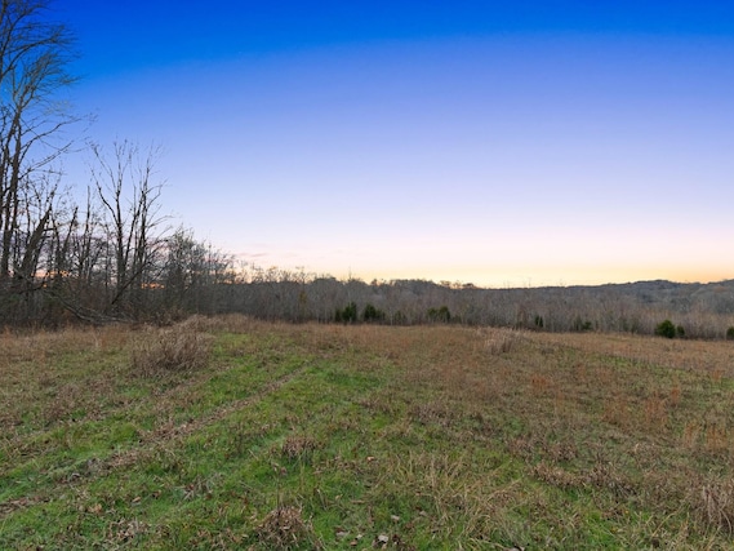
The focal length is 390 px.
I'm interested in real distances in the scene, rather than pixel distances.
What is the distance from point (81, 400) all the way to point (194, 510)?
144 inches

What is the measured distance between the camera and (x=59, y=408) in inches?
204

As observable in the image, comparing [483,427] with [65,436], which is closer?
[65,436]

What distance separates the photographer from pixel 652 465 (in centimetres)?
514

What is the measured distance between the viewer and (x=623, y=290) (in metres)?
54.6

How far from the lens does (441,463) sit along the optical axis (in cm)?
447

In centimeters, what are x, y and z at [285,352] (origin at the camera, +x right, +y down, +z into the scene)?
(-226, 216, 1082)

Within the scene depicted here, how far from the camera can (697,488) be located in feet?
13.8

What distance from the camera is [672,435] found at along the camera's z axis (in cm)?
649

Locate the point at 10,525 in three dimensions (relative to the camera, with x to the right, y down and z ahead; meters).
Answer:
(-2.64, 1.86, 2.84)

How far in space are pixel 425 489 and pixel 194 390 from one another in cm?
453

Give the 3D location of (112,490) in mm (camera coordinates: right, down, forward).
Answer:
(-2241, 1901, 3398)

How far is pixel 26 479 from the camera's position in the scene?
3.54 m

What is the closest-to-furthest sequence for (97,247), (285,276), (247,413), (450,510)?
(450,510), (247,413), (97,247), (285,276)

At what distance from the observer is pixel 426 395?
7.86 metres

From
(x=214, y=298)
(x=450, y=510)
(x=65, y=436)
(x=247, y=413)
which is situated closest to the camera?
(x=450, y=510)

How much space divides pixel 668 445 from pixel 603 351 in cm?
1088

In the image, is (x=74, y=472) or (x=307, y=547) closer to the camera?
(x=307, y=547)

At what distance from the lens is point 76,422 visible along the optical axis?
16.1 feet

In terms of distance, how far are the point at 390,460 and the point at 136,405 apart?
3863 mm

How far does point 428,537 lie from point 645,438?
5.05m

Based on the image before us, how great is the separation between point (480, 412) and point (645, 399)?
15.1 feet

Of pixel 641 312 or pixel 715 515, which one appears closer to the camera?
pixel 715 515
